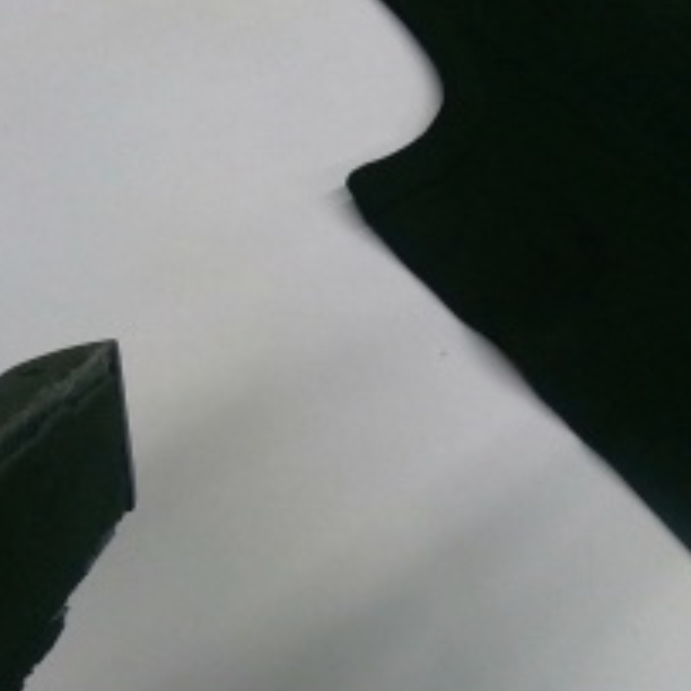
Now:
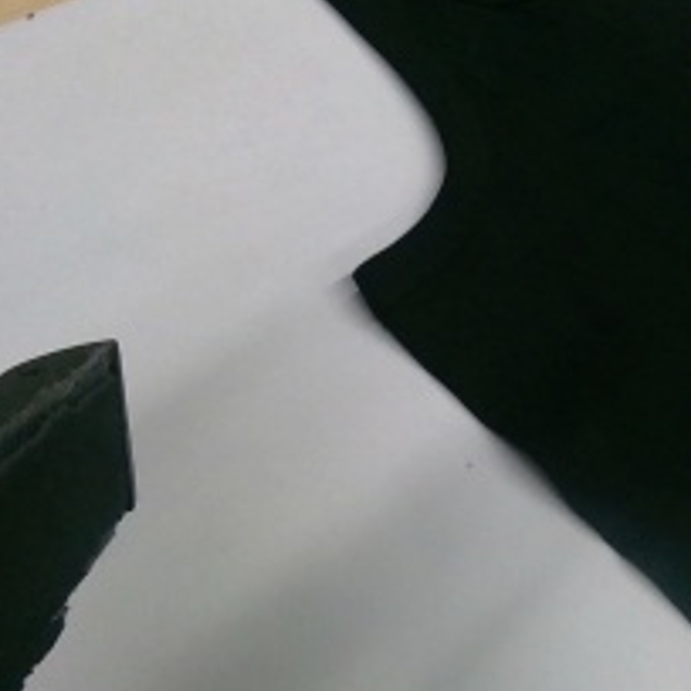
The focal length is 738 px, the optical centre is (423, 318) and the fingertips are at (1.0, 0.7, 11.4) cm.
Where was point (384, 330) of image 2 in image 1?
[372, 233]
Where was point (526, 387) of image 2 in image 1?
[504, 289]
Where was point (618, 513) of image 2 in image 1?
[586, 403]
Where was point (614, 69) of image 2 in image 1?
[611, 32]
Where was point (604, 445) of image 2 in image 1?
[576, 344]
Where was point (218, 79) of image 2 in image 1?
[235, 18]
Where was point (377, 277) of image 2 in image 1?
[368, 183]
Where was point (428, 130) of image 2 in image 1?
[428, 69]
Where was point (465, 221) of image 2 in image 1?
[457, 145]
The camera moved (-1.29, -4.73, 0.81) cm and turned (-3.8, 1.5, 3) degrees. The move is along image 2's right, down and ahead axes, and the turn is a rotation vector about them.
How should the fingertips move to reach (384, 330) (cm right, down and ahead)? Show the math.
In image 1: (372, 233)
Lens distortion: small
With the camera's turn undone = (372, 233) rotated by (3.8, -1.5, -3) degrees = (346, 186)
Shift in y = 186 - 330 = -144 px
Pixels from centre = 186 - 318 = -132 px
Depth = (focal length × move down - pixels from centre × move ahead) / shift = (738 × (-4.73) - (-132) × 0.81) / (-144) = (-3490.74 - (-106.92)) / (-144) = -3383.82 / (-144) = 23.5 cm
Right of the camera = (x - centre x) × depth / focal length = (384 - 423) × 23.5 / 738 = -1.2 cm
Down from the camera = (y - centre y) × depth / focal length = (330 - 318) × 23.5 / 738 = 0.4 cm
From the fingertips = (right, down, depth) - fingertips = (-1.2, 0.4, 23.5) - (1.0, 0.7, 11.4) = (-2.2, -0.3, 12.1) cm
Between the fingers? no
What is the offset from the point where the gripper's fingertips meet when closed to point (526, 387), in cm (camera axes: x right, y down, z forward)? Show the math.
In image 1: (504, 289)
Lens distortion: small
With the camera's turn undone = (504, 289) rotated by (3.8, -1.5, -3) degrees = (482, 236)
Shift in y = 236 - 387 = -151 px
Pixels from centre = 236 - 318 = -82 px
Depth = (focal length × move down - pixels from centre × move ahead) / shift = (738 × (-4.73) - (-82) × 0.81) / (-151) = (-3490.74 - (-66.42)) / (-151) = -3424.32 / (-151) = 22.7 cm
Right of the camera = (x - centre x) × depth / focal length = (526 - 423) × 22.7 / 738 = 3.2 cm
Down from the camera = (y - centre y) × depth / focal length = (387 - 318) × 22.7 / 738 = 2.1 cm
From the fingertips = (right, down, depth) - fingertips = (3.2, 2.1, 22.7) - (1.0, 0.7, 11.4) = (2.2, 1.4, 11.3) cm
Between the fingers? no
